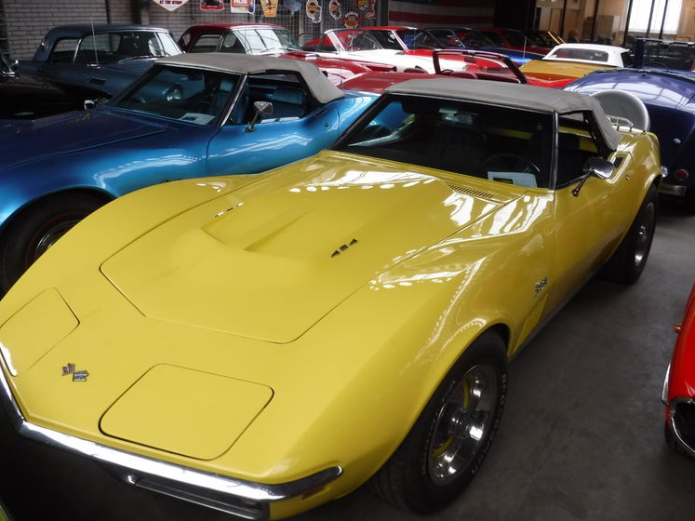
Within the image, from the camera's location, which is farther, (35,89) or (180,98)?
(35,89)

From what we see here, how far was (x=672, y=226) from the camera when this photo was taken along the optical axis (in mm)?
5269

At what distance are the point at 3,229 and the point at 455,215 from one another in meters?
2.34

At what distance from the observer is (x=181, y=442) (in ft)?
5.13

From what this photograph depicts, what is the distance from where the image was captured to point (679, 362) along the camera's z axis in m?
2.02

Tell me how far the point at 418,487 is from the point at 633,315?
2323mm

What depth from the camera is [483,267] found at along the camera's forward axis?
2131 mm

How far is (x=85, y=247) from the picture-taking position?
2.42 meters

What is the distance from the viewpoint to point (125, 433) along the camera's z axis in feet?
5.25

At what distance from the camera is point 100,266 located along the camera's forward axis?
228cm

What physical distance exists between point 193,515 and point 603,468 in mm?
1561

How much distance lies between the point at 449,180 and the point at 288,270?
1085 mm

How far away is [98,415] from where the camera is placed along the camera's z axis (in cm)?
166

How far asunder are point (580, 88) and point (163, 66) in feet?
12.5

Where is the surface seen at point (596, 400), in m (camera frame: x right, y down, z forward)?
(1.16, 0.65, 2.85)

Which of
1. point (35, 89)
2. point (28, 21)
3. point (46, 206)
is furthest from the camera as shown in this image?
point (28, 21)

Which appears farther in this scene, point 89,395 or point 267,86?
point 267,86

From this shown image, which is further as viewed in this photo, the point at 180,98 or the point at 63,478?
the point at 180,98

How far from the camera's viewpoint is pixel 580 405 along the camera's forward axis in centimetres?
281

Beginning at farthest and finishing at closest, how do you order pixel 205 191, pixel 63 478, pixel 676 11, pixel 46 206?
pixel 676 11, pixel 46 206, pixel 205 191, pixel 63 478

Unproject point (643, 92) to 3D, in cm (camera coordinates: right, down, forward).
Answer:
(267, -152, 554)

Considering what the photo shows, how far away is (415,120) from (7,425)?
235 cm

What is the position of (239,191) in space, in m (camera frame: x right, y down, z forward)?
(-0.50, -0.32, 2.86)
